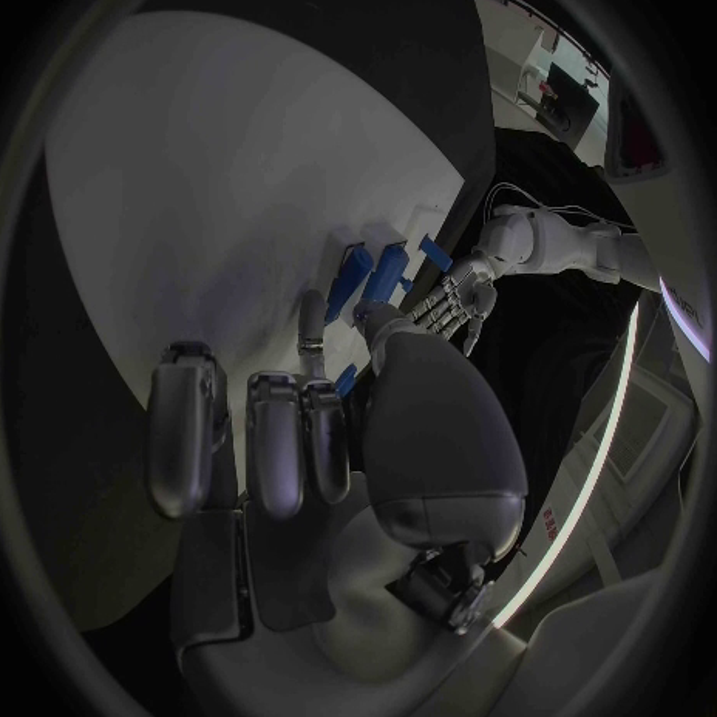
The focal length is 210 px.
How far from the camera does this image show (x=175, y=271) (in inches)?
2.31

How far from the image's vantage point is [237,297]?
3.76 inches

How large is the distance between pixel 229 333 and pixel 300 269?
53mm

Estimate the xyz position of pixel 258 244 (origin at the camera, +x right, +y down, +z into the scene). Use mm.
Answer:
(-48, -44, 87)

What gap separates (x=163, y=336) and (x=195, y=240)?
0.04 m

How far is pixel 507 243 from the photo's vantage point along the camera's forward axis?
29.6 cm

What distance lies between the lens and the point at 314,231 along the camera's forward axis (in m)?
0.11

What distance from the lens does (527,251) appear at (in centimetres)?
30.1

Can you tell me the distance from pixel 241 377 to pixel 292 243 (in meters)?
0.09

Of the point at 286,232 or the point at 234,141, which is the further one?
the point at 286,232

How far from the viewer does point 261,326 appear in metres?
0.13

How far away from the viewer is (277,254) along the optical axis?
10.0 cm

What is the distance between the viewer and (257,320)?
0.12 m

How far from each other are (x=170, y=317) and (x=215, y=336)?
0.099 ft

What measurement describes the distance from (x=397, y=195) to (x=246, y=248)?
0.13m

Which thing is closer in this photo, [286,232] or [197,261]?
[197,261]

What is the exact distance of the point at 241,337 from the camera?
11.5cm

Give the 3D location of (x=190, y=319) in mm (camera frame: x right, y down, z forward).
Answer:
(-79, -15, 77)

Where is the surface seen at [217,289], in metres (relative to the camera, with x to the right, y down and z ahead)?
(-0.066, -0.026, 0.082)

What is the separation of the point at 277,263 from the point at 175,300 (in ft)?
0.18
